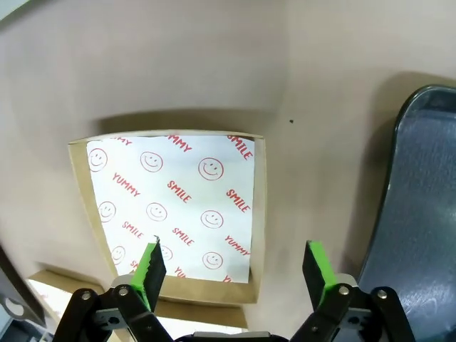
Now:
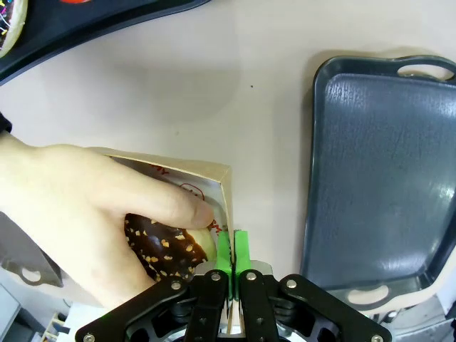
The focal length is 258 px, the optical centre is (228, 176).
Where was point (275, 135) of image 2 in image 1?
[321, 194]
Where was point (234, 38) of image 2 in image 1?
[269, 38]
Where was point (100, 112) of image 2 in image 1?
[65, 145]
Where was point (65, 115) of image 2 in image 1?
[25, 145]
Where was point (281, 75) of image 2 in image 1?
[341, 102]
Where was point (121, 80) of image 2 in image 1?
[90, 101]
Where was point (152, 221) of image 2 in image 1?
out of view
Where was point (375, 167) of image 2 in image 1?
[440, 232]
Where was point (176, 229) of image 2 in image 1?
out of view
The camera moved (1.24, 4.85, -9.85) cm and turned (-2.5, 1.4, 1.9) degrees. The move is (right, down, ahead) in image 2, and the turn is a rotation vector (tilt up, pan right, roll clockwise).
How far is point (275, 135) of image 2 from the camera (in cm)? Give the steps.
Match in image 1: (321, 194)
Lens distortion: too large to triangulate
Depth by eye ≈ 28.1 cm
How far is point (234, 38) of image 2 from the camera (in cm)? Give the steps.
Match in image 1: (269, 38)
Lens distortion: too large to triangulate
Depth by eye ≈ 23.4 cm
